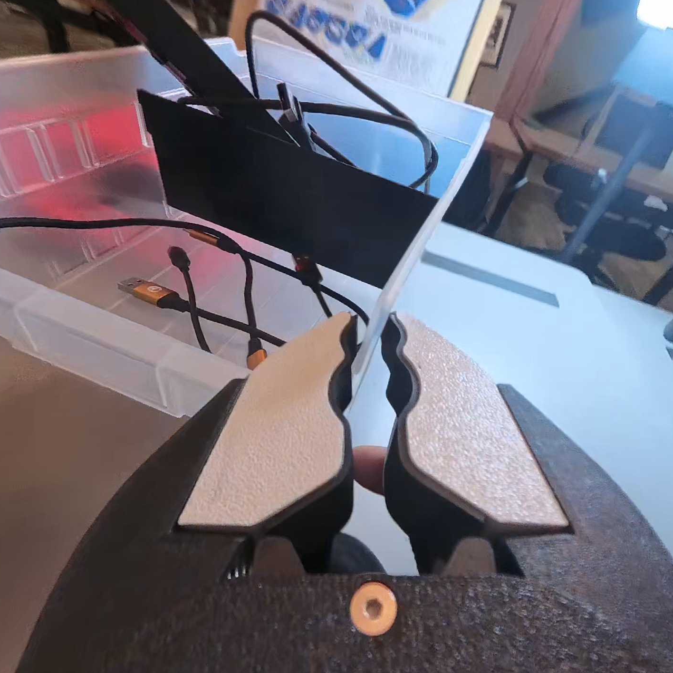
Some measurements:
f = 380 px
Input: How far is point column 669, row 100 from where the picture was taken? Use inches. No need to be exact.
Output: 20 inches.
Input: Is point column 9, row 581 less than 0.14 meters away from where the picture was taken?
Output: No.
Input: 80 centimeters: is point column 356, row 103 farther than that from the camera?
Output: No.
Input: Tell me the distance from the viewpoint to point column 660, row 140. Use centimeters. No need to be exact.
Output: 195 centimeters.
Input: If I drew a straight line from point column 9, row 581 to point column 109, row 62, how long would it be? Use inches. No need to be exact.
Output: 11 inches.
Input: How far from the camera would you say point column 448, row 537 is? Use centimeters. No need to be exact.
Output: 7 centimeters.
